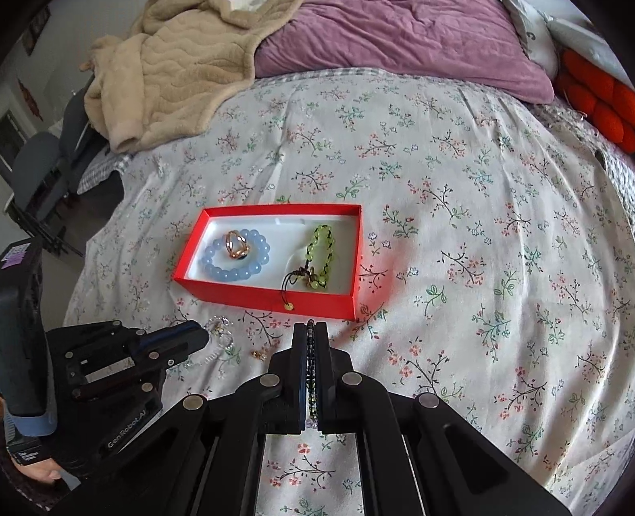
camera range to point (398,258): 25.1 centimetres
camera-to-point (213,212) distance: 27.1 centimetres
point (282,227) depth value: 25.9 centimetres
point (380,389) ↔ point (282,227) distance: 21.0 centimetres
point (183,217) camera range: 34.9 centimetres
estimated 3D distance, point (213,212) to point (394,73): 52.6 centimetres
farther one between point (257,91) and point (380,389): point (257,91)
